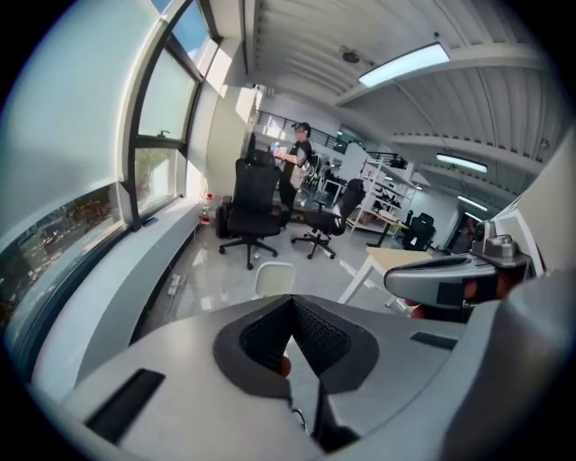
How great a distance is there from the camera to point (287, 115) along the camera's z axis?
4.007m

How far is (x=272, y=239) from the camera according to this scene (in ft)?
6.221

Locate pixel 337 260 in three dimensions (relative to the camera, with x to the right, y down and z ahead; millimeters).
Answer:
(702, 458, 1858)

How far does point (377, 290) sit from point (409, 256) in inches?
37.45

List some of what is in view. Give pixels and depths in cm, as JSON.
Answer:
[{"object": "person", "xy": [299, 161], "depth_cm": 171.7}, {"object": "bin", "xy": [273, 279], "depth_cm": 63.0}]

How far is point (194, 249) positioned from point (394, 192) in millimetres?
4420

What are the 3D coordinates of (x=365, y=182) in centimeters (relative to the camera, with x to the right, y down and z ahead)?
(211.1, -126.1, 329.7)

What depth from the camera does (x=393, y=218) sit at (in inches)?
87.66

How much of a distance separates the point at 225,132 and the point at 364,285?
2449 mm

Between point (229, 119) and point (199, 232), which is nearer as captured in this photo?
point (229, 119)

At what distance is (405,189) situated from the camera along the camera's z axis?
3182mm

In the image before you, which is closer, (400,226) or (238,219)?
(238,219)

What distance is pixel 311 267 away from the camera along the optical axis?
5.181ft

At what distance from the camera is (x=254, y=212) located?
148.6 cm

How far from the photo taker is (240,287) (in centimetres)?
107.3

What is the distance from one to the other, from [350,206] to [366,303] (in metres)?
1.134

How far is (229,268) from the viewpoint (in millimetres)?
1217

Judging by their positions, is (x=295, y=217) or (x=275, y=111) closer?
(x=295, y=217)
